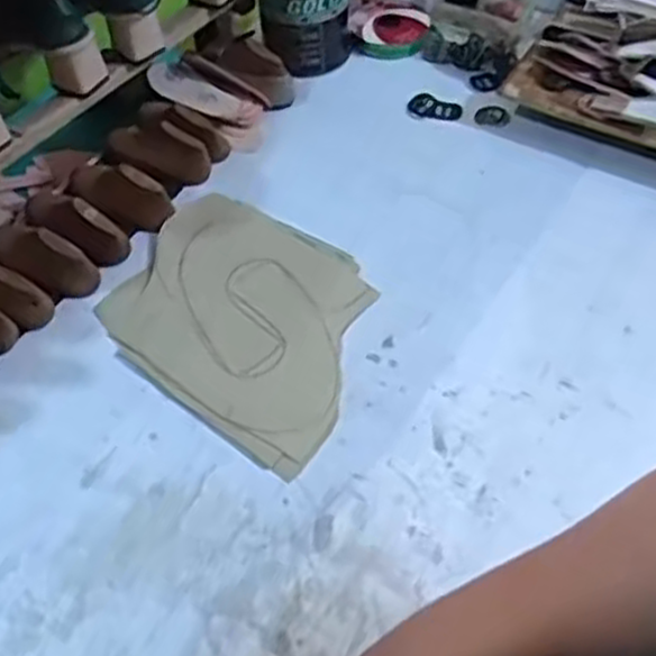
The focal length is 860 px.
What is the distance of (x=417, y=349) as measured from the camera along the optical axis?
0.793m

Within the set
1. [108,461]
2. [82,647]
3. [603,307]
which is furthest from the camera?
[603,307]

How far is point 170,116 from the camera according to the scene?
0.907 meters

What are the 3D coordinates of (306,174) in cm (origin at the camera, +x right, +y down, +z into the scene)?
(-2.4, -16.5, 91.7)

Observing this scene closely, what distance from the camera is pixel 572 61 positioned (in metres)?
0.936

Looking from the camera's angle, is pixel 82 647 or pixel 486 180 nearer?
pixel 82 647

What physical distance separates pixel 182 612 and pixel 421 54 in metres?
0.698

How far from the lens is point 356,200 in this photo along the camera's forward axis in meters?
0.902

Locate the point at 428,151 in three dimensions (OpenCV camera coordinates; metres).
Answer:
(0.110, -0.195, 0.946)

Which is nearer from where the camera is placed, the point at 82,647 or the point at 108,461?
the point at 82,647

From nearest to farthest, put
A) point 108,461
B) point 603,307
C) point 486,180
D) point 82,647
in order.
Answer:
point 82,647 → point 108,461 → point 603,307 → point 486,180

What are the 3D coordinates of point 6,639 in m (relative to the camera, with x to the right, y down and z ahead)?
(-0.240, 0.231, 0.647)

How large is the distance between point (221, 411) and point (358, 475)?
0.129 metres

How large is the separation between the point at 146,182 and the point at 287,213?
150mm

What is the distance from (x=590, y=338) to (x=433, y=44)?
1.443 ft

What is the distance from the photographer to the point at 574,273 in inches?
33.20

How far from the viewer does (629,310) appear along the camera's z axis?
0.816 metres

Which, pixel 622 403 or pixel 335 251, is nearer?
pixel 622 403

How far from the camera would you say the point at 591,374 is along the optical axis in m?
0.776

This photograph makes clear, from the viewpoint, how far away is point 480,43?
101.9cm

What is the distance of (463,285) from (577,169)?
17.9cm

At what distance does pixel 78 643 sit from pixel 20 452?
6.91 inches

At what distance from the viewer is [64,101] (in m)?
0.857
